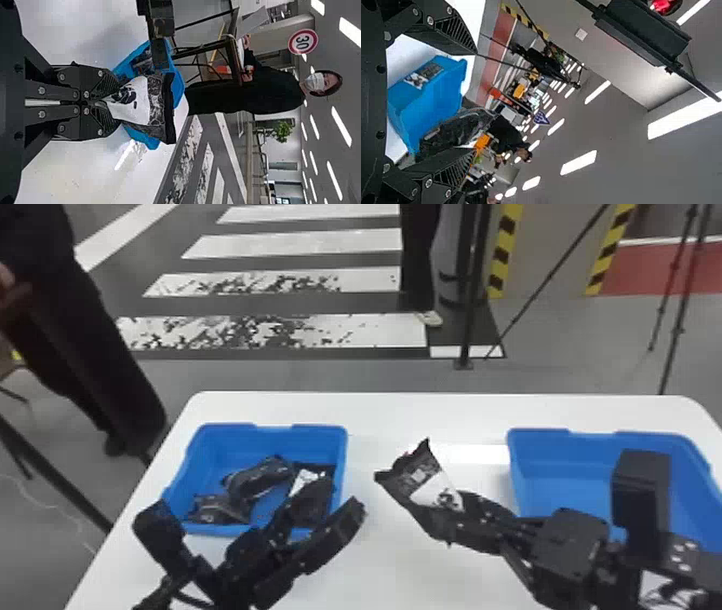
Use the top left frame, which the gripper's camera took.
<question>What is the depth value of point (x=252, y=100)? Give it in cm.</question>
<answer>149.7 cm</answer>
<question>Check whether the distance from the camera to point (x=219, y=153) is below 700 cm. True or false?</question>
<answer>True</answer>
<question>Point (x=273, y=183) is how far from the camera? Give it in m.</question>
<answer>7.844 m</answer>
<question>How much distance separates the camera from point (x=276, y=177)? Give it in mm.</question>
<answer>7821 mm</answer>
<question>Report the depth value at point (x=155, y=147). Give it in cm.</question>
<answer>51.0 cm</answer>
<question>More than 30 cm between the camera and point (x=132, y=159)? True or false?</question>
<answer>True</answer>
